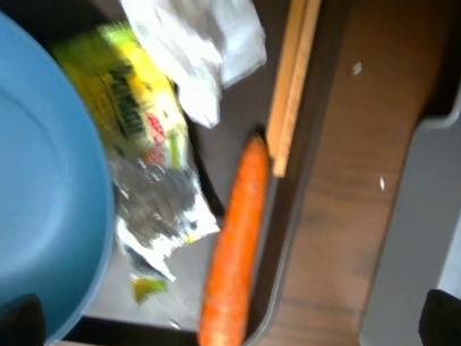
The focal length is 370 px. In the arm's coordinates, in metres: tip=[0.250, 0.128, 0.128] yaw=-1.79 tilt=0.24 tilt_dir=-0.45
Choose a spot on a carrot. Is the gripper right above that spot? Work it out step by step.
Carrot: at (235, 252)
Going straight down, the gripper lands at: (221, 202)
Offset right in the image ≈ 0.008 m
Offset up in the image ≈ -0.026 m
Image right, in the arm's axes = (cos(yaw), sin(yaw)) = (cos(-1.79), sin(-1.79)) = (-0.217, -0.976)
Image up, in the arm's axes = (-sin(yaw), cos(yaw)) = (0.976, -0.217)
Move = offset right × image right + offset up × image up = 0.008 × (-0.217, -0.976) + (-0.026) × (0.976, -0.217) = (-0.027, -0.002) m
Target = tip + move = (0.250, 0.128) + (-0.027, -0.002) = (0.223, 0.126) m
Length of the move = √((-0.027)² + (-0.002)²) = 0.027 m
Lined up (within 0.02 m)? 0.027 ≥ 0.02, so no
